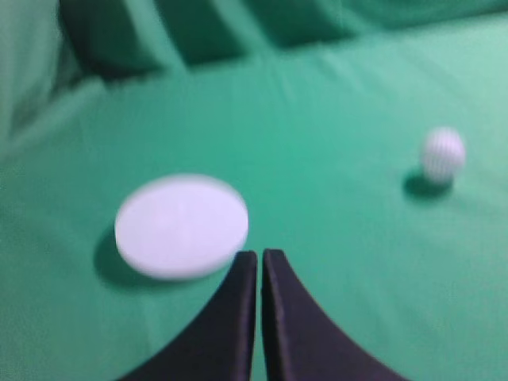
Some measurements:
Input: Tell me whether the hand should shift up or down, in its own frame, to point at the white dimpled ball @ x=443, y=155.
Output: down
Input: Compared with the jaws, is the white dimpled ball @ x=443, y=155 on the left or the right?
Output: right
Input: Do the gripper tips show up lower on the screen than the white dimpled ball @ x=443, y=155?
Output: yes
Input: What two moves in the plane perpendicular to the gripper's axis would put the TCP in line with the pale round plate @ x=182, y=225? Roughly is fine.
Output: left: 7 cm, down: 9 cm
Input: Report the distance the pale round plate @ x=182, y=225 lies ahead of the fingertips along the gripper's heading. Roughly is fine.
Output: 21 cm
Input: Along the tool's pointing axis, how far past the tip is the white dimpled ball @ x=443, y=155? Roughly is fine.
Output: 24 cm
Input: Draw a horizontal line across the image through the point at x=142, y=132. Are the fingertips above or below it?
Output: below
